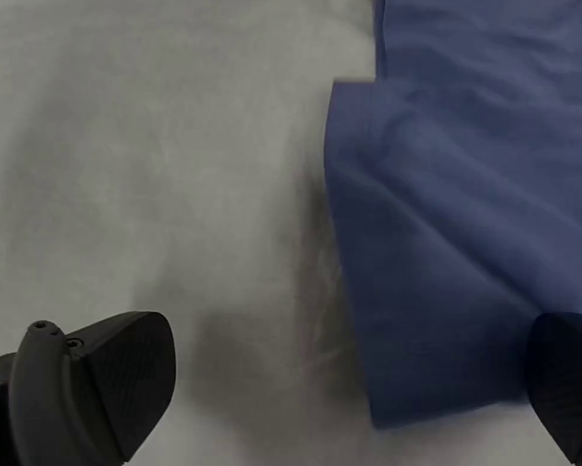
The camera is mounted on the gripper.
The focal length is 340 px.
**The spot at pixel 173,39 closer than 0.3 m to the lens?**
yes

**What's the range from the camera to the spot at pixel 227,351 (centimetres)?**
around 11.5 cm

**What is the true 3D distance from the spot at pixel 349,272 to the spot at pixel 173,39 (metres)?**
around 0.179 m

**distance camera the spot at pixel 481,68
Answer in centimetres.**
around 15.1 cm

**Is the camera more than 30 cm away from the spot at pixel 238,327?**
no

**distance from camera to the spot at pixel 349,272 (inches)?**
around 4.8 in

